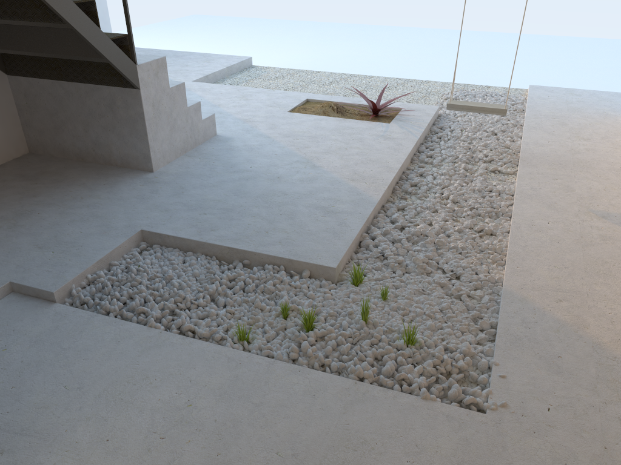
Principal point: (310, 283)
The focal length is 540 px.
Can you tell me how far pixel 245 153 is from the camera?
4211mm

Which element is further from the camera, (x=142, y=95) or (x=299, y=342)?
(x=142, y=95)

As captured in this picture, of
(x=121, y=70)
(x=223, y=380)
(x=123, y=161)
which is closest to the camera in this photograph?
(x=223, y=380)

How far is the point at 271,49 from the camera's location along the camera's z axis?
39.8ft

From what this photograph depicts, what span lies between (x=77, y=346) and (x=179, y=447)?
77 centimetres

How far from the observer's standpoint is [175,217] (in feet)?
10.7

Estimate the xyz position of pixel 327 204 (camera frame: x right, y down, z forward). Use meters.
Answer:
(0.11, -0.50, 3.42)

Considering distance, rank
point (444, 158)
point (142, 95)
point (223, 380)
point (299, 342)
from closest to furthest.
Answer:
point (223, 380), point (299, 342), point (142, 95), point (444, 158)

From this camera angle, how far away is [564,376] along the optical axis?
2.19m

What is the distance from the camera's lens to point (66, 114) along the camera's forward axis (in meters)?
3.88

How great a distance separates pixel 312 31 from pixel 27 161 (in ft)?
40.2

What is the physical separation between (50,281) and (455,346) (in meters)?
1.97

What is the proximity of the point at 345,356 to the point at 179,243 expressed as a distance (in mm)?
1309

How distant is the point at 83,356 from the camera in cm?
227

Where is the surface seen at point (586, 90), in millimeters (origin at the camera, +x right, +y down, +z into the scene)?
(3231, -2255, 6262)

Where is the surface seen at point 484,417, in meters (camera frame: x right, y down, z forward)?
(0.65, 0.50, 2.00)

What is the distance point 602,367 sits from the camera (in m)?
2.24

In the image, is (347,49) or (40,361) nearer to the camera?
(40,361)

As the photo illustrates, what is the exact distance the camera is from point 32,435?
6.28 ft

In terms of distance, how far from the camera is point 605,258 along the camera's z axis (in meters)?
2.99

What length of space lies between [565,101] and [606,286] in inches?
153

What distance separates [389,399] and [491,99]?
492cm

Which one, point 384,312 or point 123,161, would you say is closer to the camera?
point 384,312
